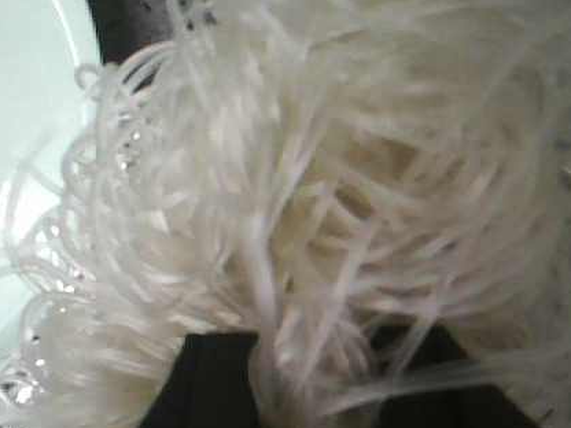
Q1. What's the depth to the spot at pixel 166,296?
A1. 0.114m

Q2. Give me the depth of the spot at pixel 564,321.
A2. 0.118m

Q3. Q: distance between the spot at pixel 166,296 and the spot at pixel 564,321?
A3. 0.069m

Q4. For this image, determine the depth of the spot at pixel 59,421.
A4. 0.128m

Q5. What's the camera depth reading for the spot at pixel 535,155?
A5. 0.107m

Q6. At what distance from the camera does the spot at pixel 111,296 appear?
A6. 0.121m

